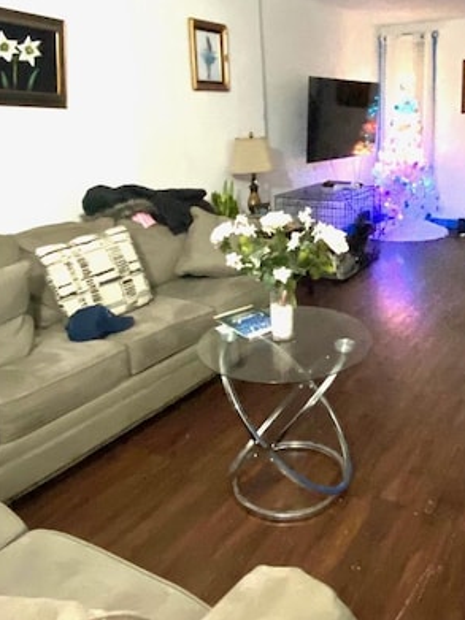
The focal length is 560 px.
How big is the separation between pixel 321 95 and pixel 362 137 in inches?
45.3

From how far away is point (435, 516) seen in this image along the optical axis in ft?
6.61

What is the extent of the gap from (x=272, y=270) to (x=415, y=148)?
5.08 metres

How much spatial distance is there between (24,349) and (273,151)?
299cm

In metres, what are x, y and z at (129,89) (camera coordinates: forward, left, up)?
(3.50, 0.62, 1.40)

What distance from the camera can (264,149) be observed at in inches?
163

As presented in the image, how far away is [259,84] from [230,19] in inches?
23.2

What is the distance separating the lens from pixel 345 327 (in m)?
2.36

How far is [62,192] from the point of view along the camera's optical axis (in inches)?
138

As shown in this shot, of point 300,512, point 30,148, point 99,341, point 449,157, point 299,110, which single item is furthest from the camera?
point 449,157

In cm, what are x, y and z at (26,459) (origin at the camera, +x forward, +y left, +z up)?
(227, 70, -50)

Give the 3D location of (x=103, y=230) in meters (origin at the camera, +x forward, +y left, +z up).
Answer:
(3.22, 0.67, 0.46)

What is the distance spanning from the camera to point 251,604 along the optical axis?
0.96 meters

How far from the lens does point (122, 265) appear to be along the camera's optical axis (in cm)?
301

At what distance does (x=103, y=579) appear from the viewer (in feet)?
4.48

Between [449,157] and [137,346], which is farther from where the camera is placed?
[449,157]

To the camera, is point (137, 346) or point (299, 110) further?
point (299, 110)

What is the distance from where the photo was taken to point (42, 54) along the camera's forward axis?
3.18 metres

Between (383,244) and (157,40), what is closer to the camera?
(157,40)

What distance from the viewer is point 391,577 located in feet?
5.88

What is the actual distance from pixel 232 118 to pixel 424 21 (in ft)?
11.1

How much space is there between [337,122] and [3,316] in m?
3.96

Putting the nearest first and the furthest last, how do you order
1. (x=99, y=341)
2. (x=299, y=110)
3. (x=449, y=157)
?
(x=99, y=341), (x=299, y=110), (x=449, y=157)
